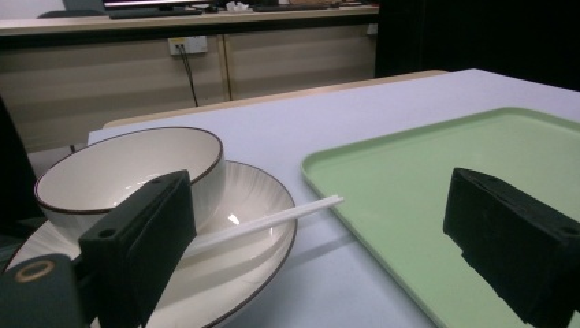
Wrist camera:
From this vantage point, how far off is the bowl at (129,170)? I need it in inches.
9.8
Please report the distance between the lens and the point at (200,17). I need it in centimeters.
136.3
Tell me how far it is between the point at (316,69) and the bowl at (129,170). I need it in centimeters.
159.2
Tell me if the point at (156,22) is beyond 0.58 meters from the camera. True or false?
True.
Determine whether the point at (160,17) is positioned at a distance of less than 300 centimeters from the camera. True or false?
True.
